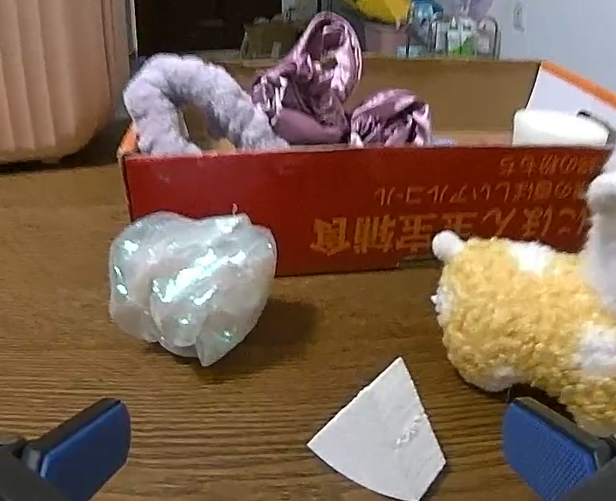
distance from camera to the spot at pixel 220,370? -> 23.4 cm.
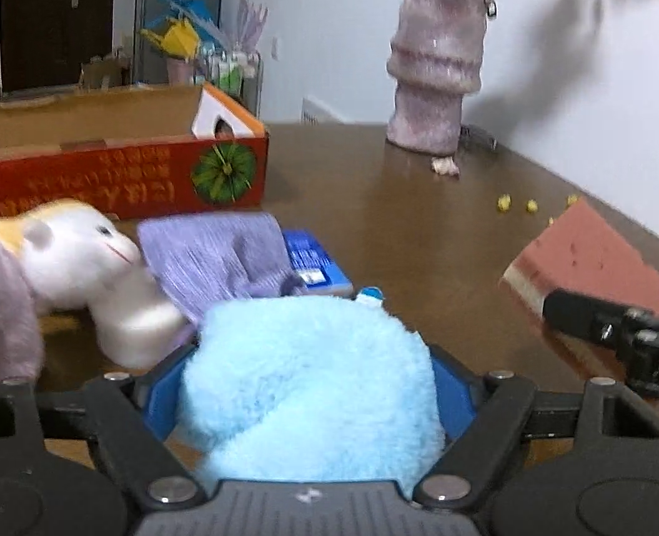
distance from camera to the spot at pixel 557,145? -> 65.4 cm.
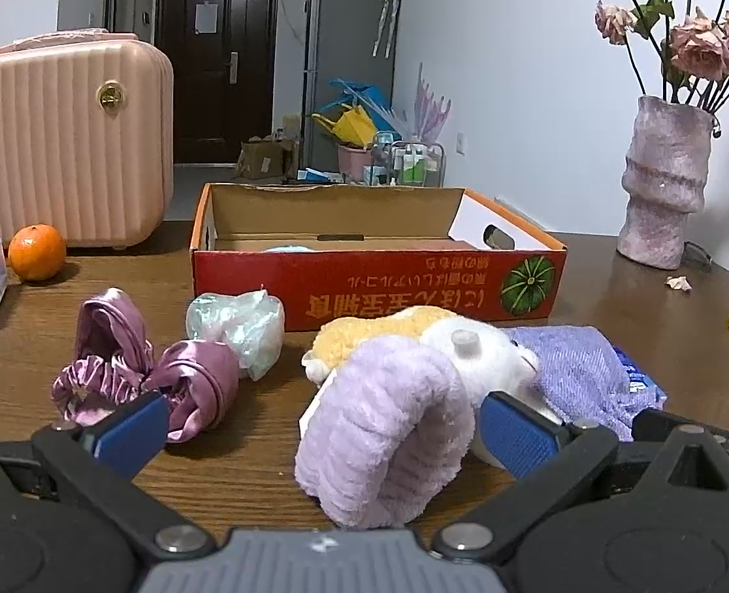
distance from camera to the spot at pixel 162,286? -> 43.5 cm.
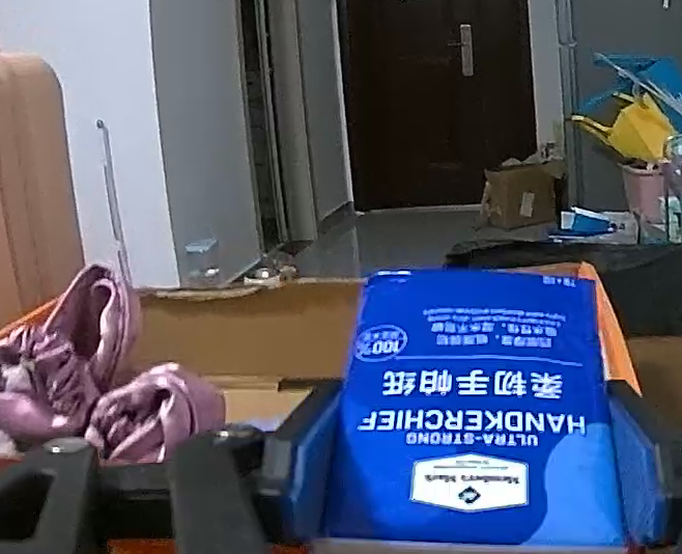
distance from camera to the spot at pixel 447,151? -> 464.0 cm.
